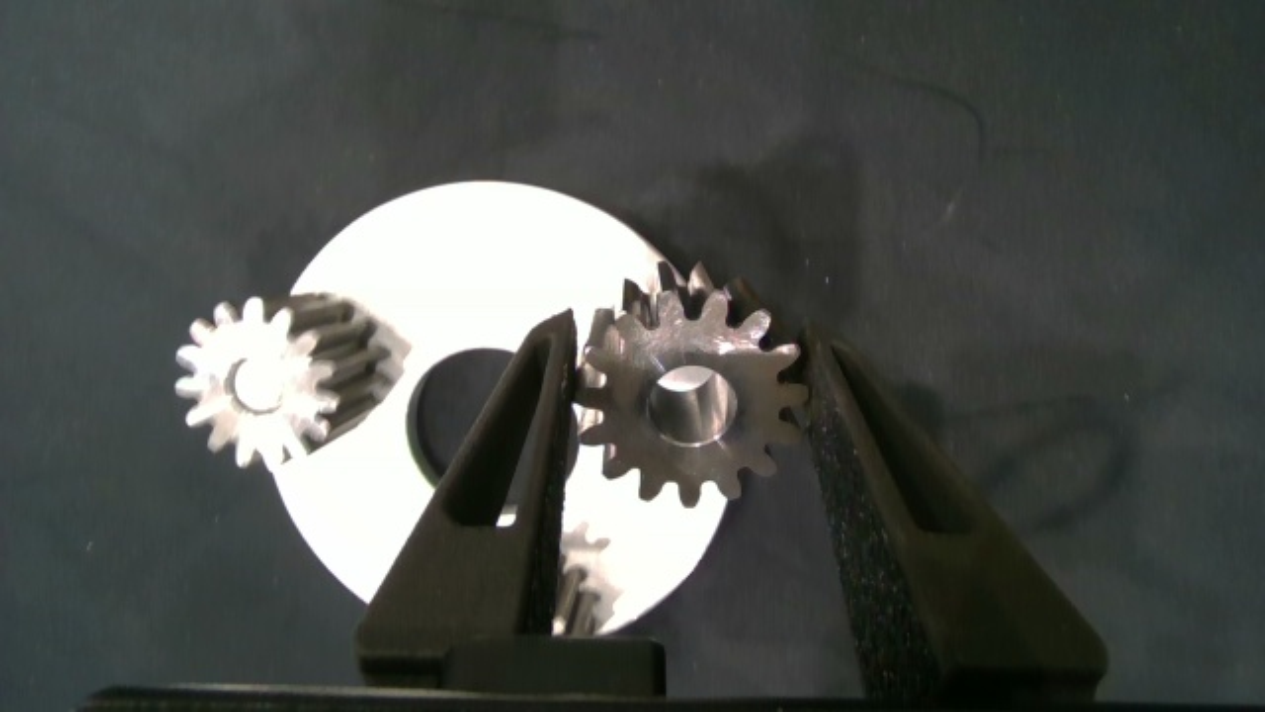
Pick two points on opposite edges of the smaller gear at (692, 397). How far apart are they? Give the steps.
Real span ≈ 3.7 cm
Endpoints: (594, 328), (765, 448)
Span in pixels = √((765 − 594)² + (448 − 328)²) = 209 px
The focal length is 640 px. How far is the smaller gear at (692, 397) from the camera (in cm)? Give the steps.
Depth = focal length × real span ÷ span in pixels = 640 × 3.7 ÷ 209 = 11.3 cm
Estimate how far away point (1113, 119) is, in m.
0.163
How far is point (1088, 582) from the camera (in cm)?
18.5
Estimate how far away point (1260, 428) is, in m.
0.173
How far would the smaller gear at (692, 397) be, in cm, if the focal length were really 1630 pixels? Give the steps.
Depth = focal length × real span ÷ span in pixels = 1630 × 3.7 ÷ 209 = 28.9 cm
